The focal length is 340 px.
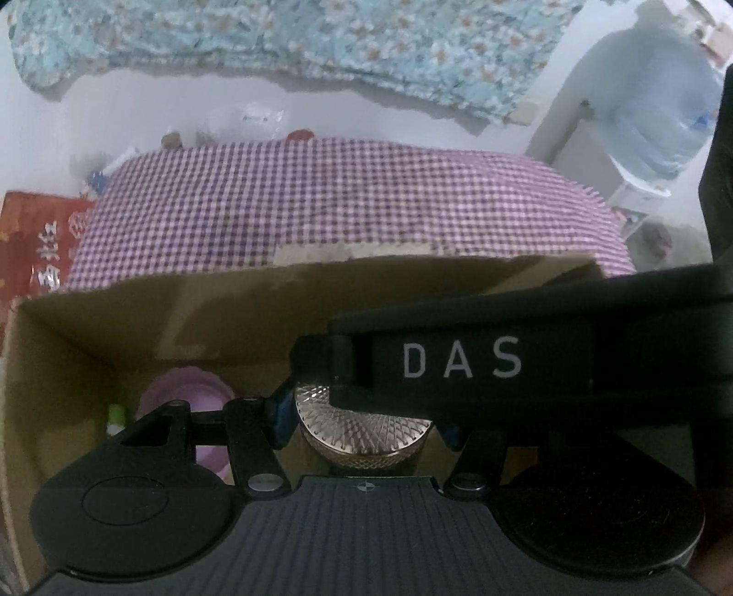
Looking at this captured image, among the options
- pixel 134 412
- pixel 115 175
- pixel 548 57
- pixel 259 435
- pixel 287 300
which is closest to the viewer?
pixel 259 435

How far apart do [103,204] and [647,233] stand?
161.7 centimetres

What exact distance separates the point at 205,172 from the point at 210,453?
240 mm

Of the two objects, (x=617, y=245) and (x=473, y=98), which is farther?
(x=473, y=98)

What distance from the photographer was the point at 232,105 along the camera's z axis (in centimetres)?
66.0

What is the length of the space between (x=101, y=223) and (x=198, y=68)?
0.549 metres

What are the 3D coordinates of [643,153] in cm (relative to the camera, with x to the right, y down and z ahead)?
(65.9, -35.7, 56.9)

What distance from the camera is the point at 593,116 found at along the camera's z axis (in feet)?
2.200

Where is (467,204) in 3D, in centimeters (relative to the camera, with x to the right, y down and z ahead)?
(9.0, -8.9, 29.5)

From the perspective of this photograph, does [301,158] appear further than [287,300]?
Yes

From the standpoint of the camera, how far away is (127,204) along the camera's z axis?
251 millimetres

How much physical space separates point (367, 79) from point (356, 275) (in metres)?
0.671

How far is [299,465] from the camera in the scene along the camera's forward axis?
0.187 m

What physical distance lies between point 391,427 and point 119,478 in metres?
0.083

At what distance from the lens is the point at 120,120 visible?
601 millimetres

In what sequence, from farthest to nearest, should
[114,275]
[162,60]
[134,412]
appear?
1. [162,60]
2. [114,275]
3. [134,412]

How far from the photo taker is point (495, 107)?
0.686 meters

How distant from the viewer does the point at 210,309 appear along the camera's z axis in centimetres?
14.1

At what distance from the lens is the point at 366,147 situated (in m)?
0.305

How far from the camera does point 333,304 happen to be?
15.6cm

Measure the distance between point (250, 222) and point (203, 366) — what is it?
0.118 m

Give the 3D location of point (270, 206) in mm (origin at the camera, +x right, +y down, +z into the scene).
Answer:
(-80, -78, 266)

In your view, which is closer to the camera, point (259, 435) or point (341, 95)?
point (259, 435)
